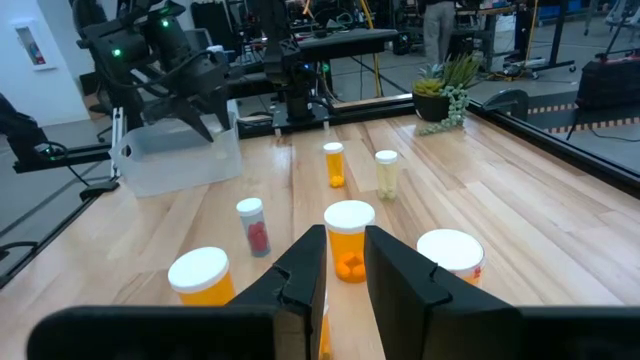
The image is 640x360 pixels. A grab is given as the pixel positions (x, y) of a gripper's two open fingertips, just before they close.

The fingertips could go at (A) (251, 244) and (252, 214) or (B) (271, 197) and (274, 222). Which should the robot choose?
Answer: A

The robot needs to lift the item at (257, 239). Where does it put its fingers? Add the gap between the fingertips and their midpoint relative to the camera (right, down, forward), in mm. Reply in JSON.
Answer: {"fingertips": [[222, 234], [286, 219]], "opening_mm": 70, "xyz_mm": [-65, 48, 349]}

